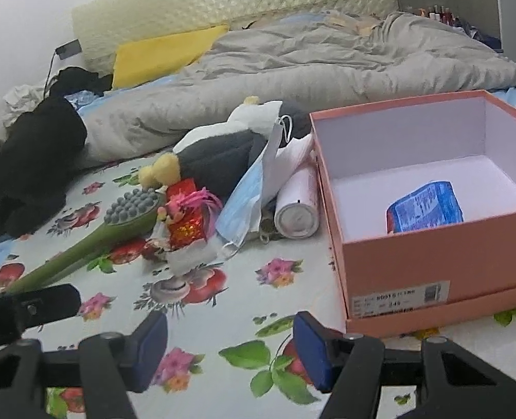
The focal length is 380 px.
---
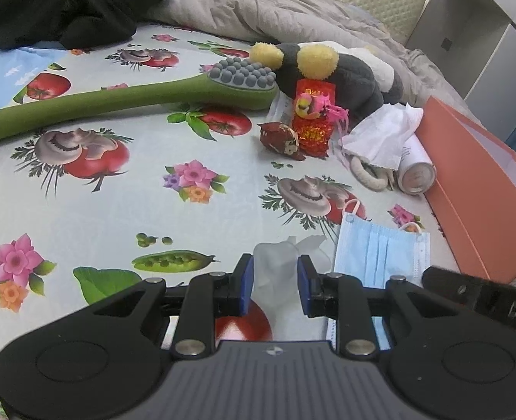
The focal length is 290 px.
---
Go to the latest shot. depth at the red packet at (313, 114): 0.334 metres
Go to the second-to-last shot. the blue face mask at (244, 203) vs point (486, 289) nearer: Point (486, 289)
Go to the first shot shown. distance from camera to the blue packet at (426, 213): 0.421 metres
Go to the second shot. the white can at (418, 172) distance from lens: 0.350 metres
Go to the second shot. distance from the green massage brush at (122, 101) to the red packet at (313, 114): 0.223 metres
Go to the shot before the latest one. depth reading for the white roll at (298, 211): 0.495 metres
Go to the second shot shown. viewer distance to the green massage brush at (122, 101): 0.275 metres
